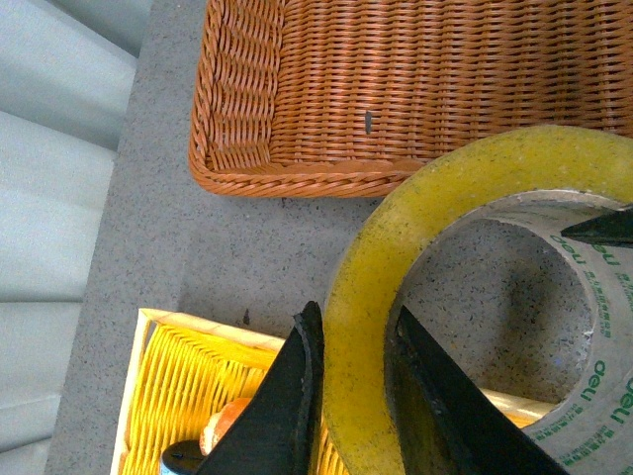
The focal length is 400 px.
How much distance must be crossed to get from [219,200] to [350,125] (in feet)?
0.447

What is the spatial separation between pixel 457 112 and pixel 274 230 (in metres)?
0.160

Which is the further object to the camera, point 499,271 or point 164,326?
point 164,326

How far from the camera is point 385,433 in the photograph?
0.290 feet

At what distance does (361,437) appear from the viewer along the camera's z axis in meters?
0.089

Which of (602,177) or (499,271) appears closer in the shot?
(602,177)

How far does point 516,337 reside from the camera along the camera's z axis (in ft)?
0.771

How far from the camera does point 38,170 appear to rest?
1.203ft

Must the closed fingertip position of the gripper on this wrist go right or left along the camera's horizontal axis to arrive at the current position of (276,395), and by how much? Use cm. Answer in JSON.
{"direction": "left", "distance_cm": 1.7}

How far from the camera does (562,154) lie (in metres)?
0.089

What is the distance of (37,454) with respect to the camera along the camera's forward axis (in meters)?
0.397

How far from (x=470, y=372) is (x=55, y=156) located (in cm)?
40.9

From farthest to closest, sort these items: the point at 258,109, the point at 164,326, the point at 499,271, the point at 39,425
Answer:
1. the point at 39,425
2. the point at 258,109
3. the point at 164,326
4. the point at 499,271

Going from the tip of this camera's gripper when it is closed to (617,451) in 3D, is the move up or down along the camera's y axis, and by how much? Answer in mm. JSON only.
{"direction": "down", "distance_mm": 39}

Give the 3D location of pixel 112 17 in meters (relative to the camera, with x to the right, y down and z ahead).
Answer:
(-0.221, -0.245, 0.423)

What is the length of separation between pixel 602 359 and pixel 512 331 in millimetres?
113

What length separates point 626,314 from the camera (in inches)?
4.73

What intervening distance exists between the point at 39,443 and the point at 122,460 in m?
0.195

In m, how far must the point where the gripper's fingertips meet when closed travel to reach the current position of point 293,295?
0.204

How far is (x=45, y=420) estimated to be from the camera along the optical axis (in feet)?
1.326

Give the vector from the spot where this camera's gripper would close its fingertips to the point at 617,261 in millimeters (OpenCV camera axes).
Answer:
(79, -13, 14)

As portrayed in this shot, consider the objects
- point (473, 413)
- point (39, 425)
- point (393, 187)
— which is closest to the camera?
point (473, 413)

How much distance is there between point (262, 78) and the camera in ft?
1.040

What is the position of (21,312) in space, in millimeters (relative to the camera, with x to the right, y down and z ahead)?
(-275, 64, 365)

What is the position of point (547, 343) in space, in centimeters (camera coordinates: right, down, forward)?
(13.5, 5.8, 22.8)

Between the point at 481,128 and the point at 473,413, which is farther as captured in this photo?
the point at 481,128

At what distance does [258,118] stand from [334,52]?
77mm
